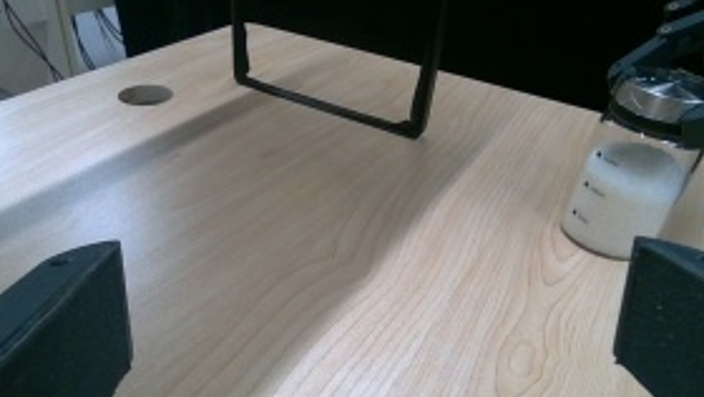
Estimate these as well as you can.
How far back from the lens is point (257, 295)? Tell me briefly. Its depth is about 33.2 centimeters.
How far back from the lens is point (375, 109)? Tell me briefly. Its depth is about 59.2 centimeters.
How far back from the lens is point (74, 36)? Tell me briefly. Its depth is about 171.4 centimeters.
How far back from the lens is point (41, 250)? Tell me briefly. Its depth is about 34.6 centimeters.
